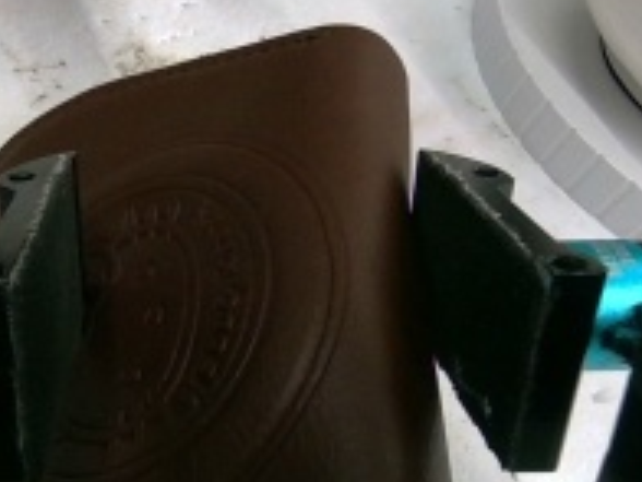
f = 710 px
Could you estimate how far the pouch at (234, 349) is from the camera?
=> The camera is 3.4 inches from the pouch at (234, 349).
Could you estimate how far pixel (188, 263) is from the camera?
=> The camera is 3.7 inches from pixel (188, 263).
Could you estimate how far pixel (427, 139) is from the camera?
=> The camera is 7.9 inches from pixel (427, 139).
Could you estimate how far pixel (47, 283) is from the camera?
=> The camera is 3.2 inches from pixel (47, 283).
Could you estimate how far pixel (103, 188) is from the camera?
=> The camera is 4.3 inches from pixel (103, 188).
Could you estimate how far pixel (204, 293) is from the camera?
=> The camera is 3.6 inches from pixel (204, 293).
